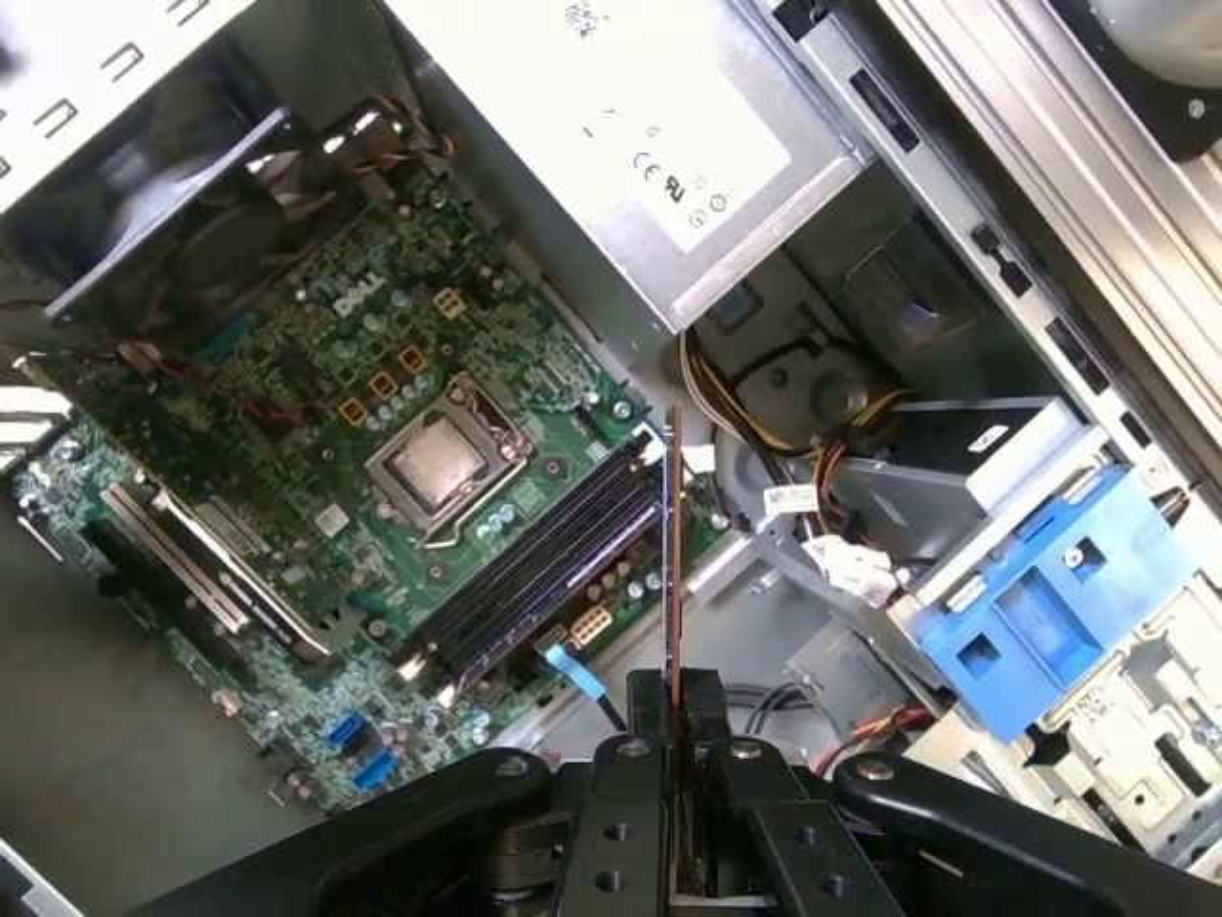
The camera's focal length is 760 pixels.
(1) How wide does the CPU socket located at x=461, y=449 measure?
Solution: roughly 6.8 centimeters
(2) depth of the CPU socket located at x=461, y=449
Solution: roughly 35.7 centimeters
